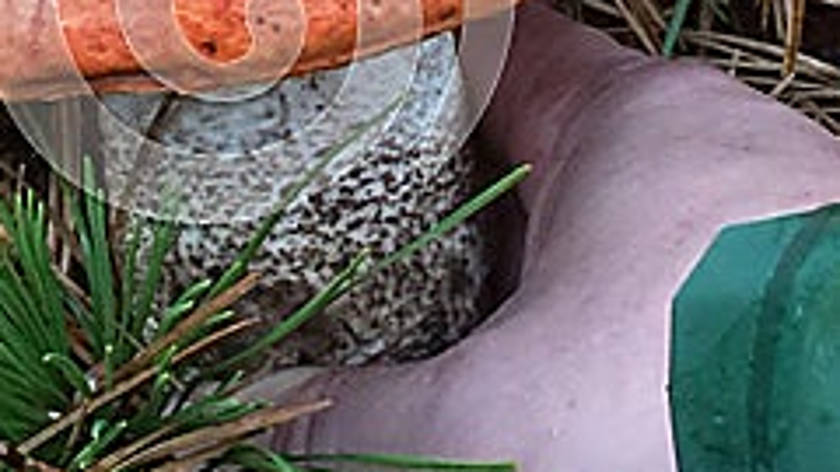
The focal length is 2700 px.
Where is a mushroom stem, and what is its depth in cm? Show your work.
Pixel: (320, 197)
Edges: (103, 127), (484, 249)
Size in the image = √((484 - 103)² + (249 - 127)²) = 400 px
Physical size ≈ 6.5 cm
Depth = focal length · physical size / size in the image = 2700 · 6.5 / 400 = 43.9 cm
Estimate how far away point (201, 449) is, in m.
0.393
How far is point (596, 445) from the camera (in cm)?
40.1
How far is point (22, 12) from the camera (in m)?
0.379
